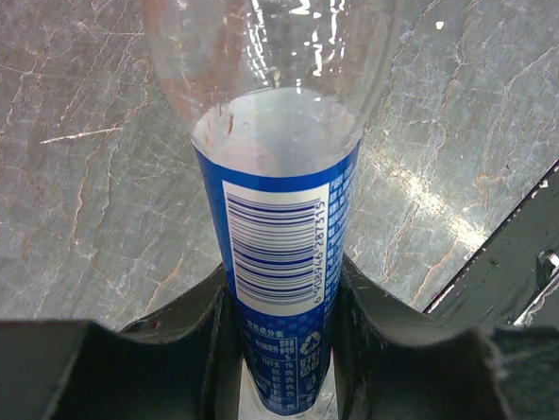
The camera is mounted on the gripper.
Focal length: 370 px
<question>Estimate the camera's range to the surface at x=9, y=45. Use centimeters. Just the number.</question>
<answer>30.7</answer>
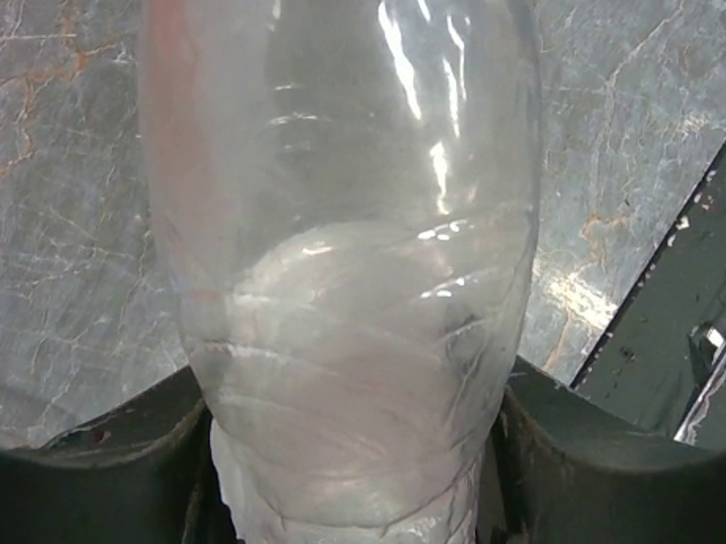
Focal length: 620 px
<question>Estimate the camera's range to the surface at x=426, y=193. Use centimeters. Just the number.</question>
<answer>7.3</answer>
